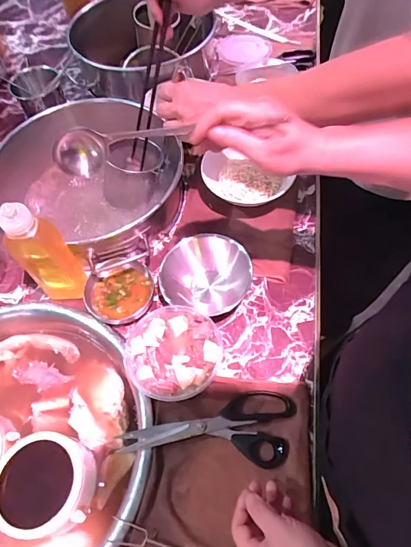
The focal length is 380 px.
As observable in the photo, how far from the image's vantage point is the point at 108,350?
0.63 metres

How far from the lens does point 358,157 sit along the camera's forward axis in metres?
0.40

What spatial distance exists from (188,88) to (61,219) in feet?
1.27

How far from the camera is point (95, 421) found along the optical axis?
595 mm

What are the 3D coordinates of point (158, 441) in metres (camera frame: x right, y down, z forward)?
(-0.065, 0.235, 0.526)

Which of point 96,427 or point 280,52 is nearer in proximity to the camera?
point 96,427

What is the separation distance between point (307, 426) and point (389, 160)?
1.206 feet

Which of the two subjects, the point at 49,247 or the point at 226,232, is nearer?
the point at 49,247

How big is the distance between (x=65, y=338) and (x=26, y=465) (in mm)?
210

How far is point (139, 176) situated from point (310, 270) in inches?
14.59

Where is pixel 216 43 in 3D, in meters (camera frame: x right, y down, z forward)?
(0.031, -0.629, 1.025)

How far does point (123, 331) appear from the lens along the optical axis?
2.051ft

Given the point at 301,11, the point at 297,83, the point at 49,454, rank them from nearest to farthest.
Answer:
the point at 297,83 < the point at 49,454 < the point at 301,11

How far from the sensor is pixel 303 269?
66.2cm

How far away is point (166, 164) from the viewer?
0.71 m

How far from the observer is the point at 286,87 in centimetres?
44.9

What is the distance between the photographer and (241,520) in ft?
1.43

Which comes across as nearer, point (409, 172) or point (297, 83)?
point (409, 172)

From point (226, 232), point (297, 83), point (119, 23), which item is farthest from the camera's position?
point (119, 23)

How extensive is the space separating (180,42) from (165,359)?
2.964 ft

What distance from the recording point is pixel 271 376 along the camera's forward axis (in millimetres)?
577

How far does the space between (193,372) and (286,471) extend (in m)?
0.18

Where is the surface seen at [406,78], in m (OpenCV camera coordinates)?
(0.210, -0.204, 0.391)
